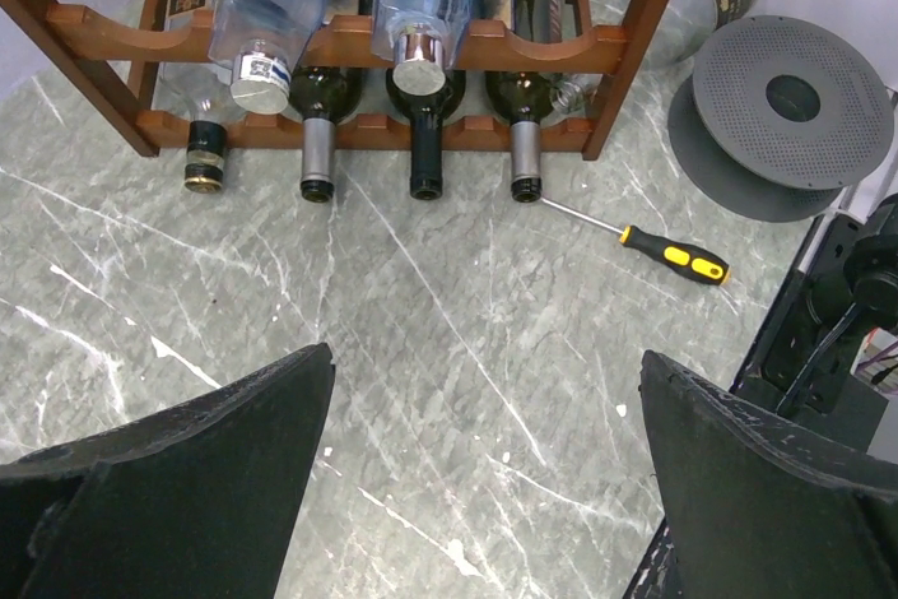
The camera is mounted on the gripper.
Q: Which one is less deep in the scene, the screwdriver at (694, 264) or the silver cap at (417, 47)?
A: the silver cap
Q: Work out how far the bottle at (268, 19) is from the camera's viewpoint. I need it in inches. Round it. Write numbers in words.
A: fourteen inches
